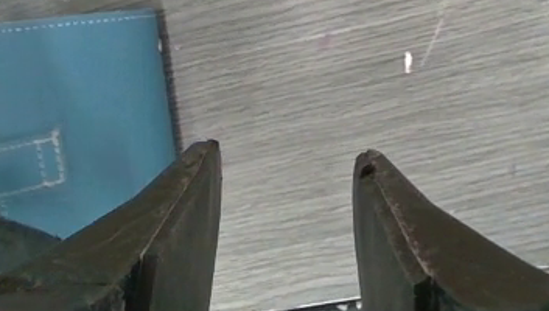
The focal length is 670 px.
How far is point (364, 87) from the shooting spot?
27.6cm

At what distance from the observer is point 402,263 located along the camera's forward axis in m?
0.085

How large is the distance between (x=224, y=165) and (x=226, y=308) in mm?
66

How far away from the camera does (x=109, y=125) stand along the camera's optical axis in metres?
0.273

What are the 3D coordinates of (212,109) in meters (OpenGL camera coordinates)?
(-0.027, 0.020, -0.292)

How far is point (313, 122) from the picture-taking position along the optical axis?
0.931 feet

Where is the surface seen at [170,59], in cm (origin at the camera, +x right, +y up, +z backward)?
(-4.5, 4.2, -29.0)

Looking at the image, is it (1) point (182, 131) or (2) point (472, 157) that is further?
(1) point (182, 131)

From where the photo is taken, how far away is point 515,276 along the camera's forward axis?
8.0 centimetres

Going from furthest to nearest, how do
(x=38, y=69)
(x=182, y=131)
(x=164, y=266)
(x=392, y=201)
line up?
1. (x=182, y=131)
2. (x=38, y=69)
3. (x=392, y=201)
4. (x=164, y=266)

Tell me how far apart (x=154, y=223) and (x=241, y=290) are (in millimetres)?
214

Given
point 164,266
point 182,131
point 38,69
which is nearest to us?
point 164,266

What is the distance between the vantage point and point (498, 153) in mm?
271

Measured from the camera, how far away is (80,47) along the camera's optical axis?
0.266m

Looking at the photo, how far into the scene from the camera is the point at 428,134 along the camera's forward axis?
0.275 metres

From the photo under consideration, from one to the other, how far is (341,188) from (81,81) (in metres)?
0.115

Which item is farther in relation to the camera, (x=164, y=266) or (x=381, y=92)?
(x=381, y=92)

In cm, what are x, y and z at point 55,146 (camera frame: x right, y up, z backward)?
(-8.5, 0.4, -26.5)

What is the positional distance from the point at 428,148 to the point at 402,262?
0.647 ft

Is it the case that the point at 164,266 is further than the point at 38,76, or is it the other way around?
the point at 38,76

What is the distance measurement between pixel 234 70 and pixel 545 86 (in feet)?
0.417

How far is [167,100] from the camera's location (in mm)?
290

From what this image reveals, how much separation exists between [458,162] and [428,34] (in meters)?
0.054
